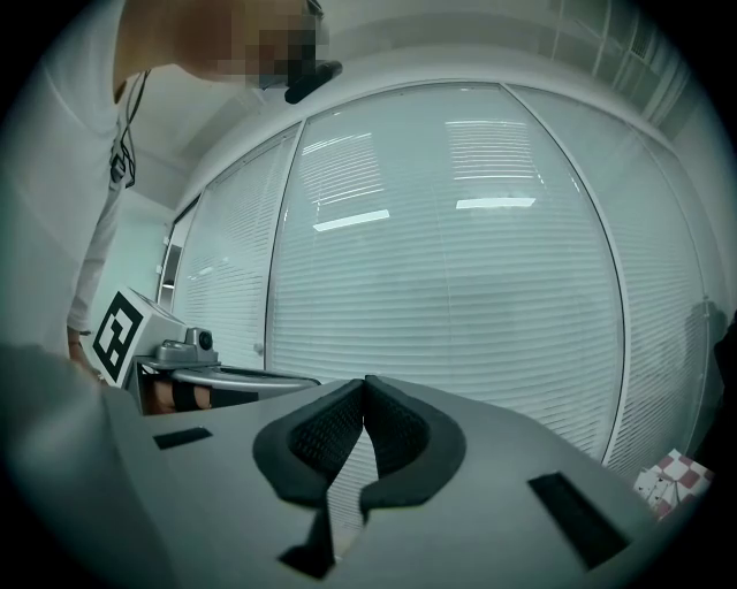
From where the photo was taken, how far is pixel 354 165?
54.7 centimetres

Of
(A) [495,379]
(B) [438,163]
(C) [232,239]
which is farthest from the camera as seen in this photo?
(C) [232,239]

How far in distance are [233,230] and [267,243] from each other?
1.154 ft

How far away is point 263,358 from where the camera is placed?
1.605 ft

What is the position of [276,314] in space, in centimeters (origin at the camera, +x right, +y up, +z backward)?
(-29.0, -8.4, -51.9)

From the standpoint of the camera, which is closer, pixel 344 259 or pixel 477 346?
pixel 477 346

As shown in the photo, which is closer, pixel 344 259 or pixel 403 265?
pixel 403 265

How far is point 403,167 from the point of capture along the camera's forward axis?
483 millimetres

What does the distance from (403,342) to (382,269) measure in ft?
0.62

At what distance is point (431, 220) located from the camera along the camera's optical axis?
42.7 centimetres

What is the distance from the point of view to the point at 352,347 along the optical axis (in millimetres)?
428

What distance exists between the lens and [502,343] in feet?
1.06

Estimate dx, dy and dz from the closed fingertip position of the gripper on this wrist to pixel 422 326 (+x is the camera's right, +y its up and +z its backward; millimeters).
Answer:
(135, -35, -281)

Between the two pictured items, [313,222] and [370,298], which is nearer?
[370,298]

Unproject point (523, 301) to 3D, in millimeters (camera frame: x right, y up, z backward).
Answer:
(363, -31, -321)

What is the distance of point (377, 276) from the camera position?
1.457 ft

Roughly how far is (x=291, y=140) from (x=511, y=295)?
1188 millimetres

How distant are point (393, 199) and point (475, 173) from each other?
26.4cm

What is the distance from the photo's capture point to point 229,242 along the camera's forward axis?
0.71m

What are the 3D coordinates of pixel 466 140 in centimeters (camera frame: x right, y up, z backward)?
(34.0, 50.3, -43.1)

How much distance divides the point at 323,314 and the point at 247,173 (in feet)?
3.51

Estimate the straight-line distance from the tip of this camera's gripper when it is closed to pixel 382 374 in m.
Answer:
0.33

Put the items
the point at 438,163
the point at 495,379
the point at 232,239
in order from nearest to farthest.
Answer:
the point at 495,379 → the point at 438,163 → the point at 232,239

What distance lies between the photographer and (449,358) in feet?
1.17

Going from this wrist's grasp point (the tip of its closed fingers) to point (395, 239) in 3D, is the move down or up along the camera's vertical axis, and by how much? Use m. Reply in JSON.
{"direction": "up", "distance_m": 0.183}

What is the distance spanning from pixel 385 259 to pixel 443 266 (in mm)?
149

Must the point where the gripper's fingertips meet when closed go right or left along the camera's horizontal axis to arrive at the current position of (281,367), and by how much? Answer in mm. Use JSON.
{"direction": "left", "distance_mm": 259}
